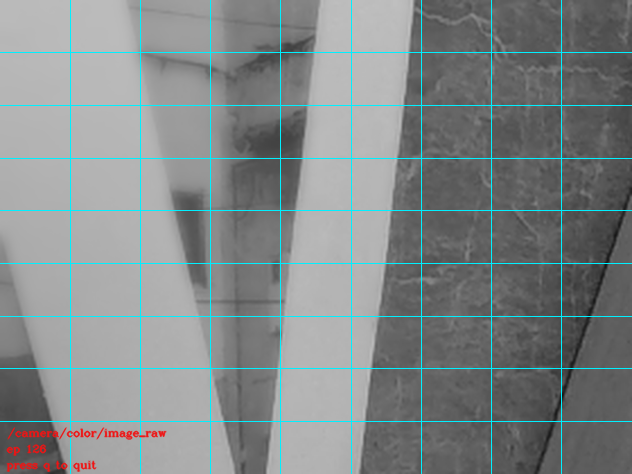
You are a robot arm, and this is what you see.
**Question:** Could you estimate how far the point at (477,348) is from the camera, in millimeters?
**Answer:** 167

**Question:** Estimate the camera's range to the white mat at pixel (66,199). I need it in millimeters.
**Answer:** 117

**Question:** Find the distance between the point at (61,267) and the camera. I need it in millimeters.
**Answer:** 117

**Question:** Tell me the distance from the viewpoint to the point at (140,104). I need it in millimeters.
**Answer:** 122

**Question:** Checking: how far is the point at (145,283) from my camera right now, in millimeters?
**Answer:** 124

